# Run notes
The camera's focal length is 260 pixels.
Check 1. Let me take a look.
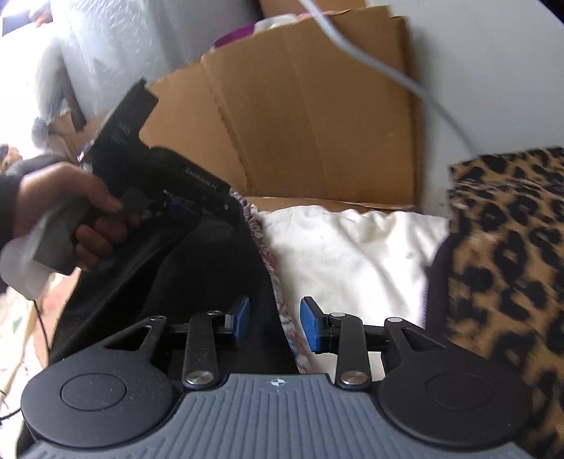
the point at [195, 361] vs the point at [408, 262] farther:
point at [408, 262]
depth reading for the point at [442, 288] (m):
0.15
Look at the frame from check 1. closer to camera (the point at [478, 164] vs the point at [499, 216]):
point at [499, 216]
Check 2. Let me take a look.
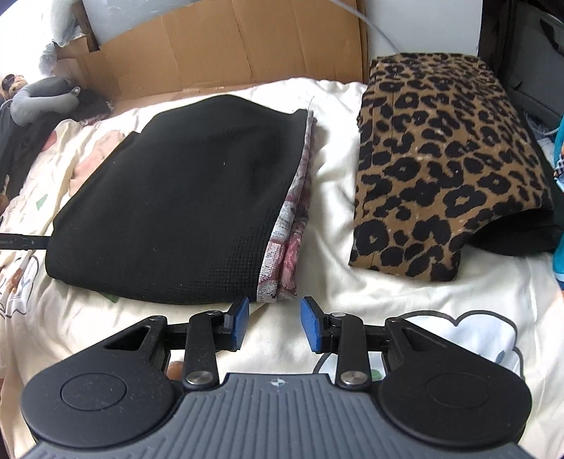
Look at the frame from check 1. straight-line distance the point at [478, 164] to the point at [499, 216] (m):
0.10
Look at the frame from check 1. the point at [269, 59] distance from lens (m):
0.22
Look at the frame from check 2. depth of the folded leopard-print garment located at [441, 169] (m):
0.17
